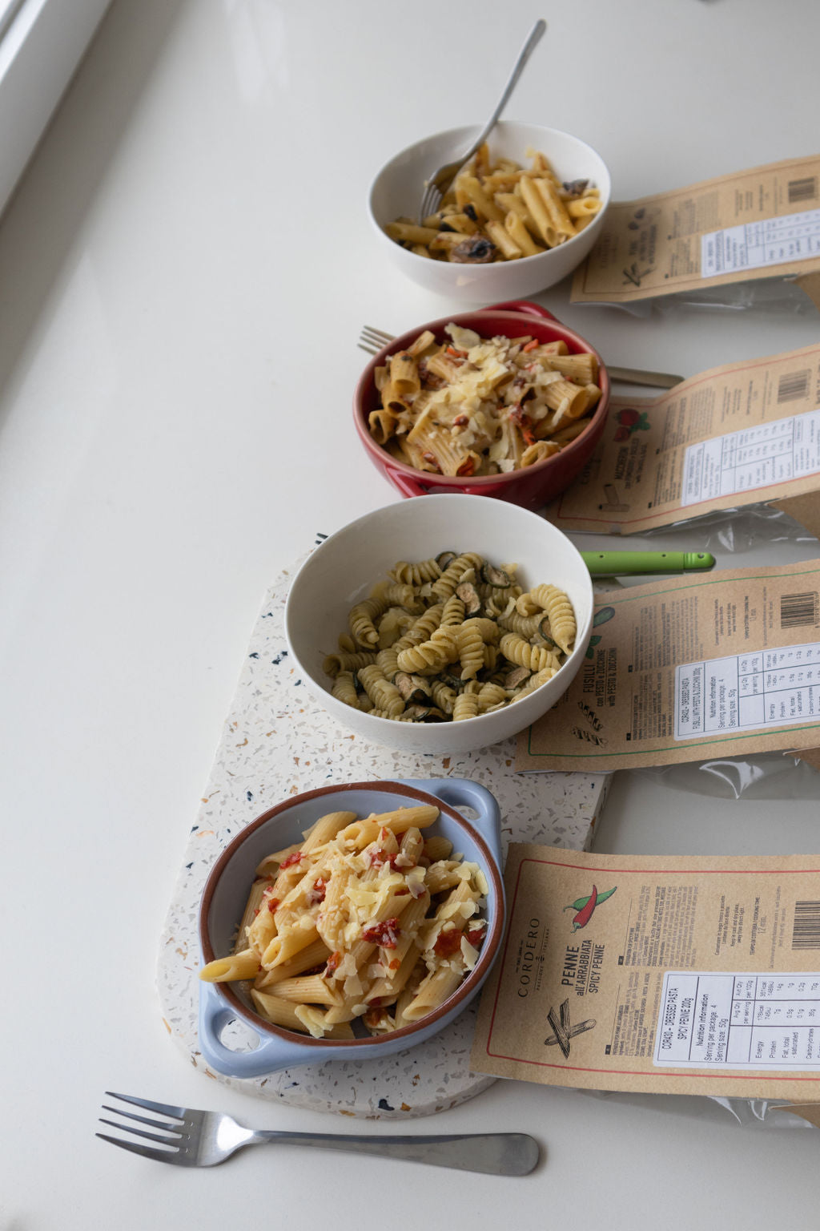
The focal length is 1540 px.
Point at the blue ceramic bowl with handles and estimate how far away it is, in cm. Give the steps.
Pixel: (288, 833)
Opposite edges: (199, 1047), (477, 785)
Size in the image = √((477 − 199)² + (1047 − 785)²) = 382 px
Physical size ≈ 16.5 cm
Distance from the camera = focal length × physical size / size in the image = 1540 × 16.5 / 382 = 66.5 cm
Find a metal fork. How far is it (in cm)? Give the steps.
Pixel: (229, 1138)
Opposite edges: (96, 1134), (535, 1156)
Size in the image = √((535 − 96)² + (1156 − 1134)²) = 440 px
Physical size ≈ 18.1 cm
Distance from the camera = focal length × physical size / size in the image = 1540 × 18.1 / 440 = 63.4 cm
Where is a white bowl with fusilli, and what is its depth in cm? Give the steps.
Pixel: (440, 622)
Opposite edges: (291, 647), (590, 599)
Size in the image = √((590 − 291)² + (647 − 599)²) = 303 px
Physical size ≈ 15.0 cm
Distance from the camera = focal length × physical size / size in the image = 1540 × 15.0 / 303 = 76.2 cm
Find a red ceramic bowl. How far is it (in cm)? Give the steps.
Pixel: (491, 484)
Opposite edges: (360, 434), (608, 393)
Size in the image = √((608 − 360)² + (434 − 393)²) = 251 px
Physical size ≈ 13.7 cm
Distance from the camera = focal length × physical size / size in the image = 1540 × 13.7 / 251 = 84.1 cm
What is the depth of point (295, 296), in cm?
104.1
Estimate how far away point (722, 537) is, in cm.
82.0
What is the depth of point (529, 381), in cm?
84.0
